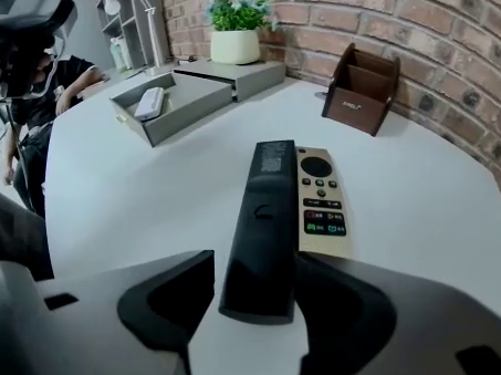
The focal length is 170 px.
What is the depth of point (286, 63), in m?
0.424
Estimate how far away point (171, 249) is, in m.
0.134
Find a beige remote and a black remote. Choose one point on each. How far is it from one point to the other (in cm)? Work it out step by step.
Beige remote: pixel (321, 204), depth ≈ 14.0 cm
Black remote: pixel (262, 224), depth ≈ 11.7 cm
Offset across the image ≈ 5.4 cm
Depth offset = 14.0 - 11.7 = 2.3 cm
Distance = sqrt(offset across the image^2 + depth offset^2) = sqrt(5.4^2 + 2.3^2) = 5.9 cm
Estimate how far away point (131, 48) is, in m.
0.695
